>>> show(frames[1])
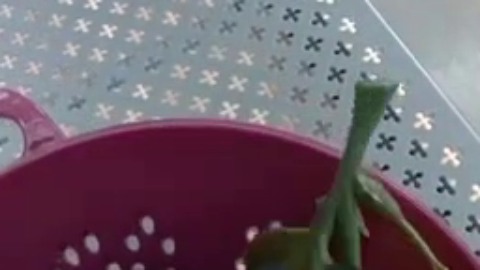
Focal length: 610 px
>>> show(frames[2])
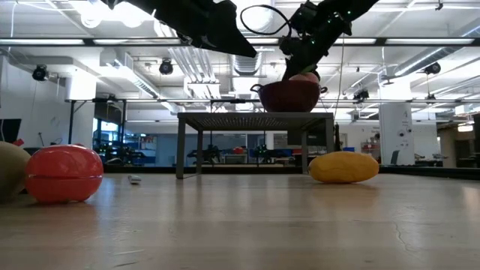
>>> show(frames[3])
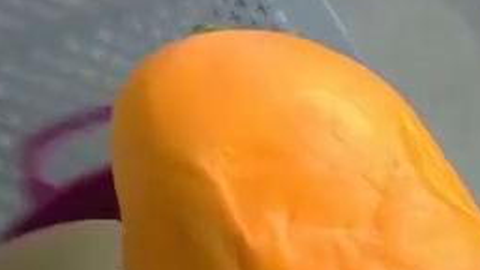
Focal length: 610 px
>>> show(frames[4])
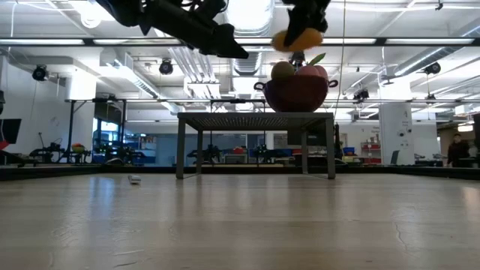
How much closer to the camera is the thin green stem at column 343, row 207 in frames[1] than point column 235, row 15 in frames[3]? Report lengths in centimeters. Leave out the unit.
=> 20.4
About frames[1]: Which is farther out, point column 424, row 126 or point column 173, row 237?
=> point column 424, row 126
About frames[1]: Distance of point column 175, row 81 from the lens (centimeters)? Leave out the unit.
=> 23.0
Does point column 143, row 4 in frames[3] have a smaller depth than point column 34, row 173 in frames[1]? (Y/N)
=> N
